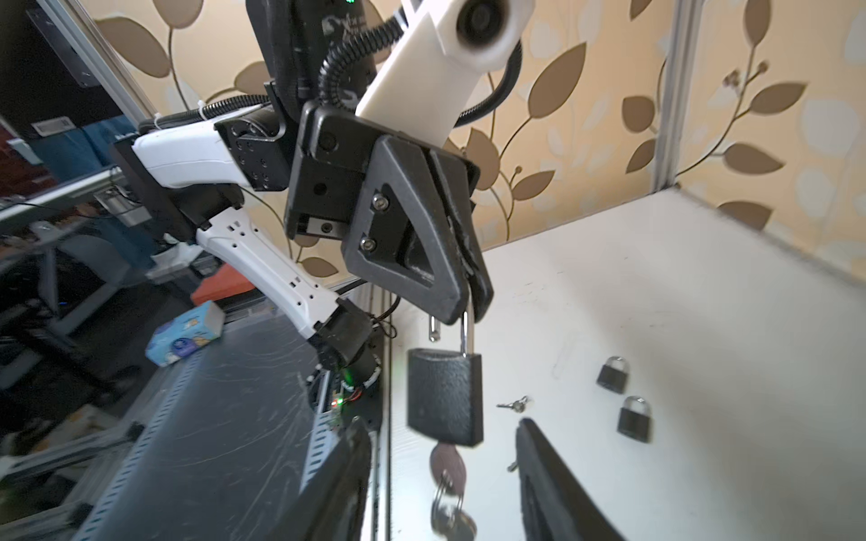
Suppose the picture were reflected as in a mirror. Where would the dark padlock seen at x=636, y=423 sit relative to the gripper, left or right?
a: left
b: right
a: left

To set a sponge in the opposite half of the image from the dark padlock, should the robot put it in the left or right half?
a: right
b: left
b: left

